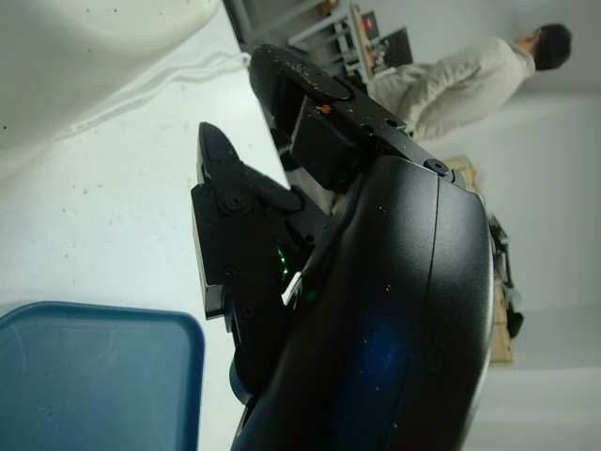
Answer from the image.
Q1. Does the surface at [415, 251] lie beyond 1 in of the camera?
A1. Yes

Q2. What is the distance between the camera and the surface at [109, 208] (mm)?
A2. Around 224 mm

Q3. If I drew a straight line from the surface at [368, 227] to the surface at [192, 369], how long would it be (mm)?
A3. Around 250 mm

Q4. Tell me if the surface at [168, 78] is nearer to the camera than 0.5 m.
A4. Yes

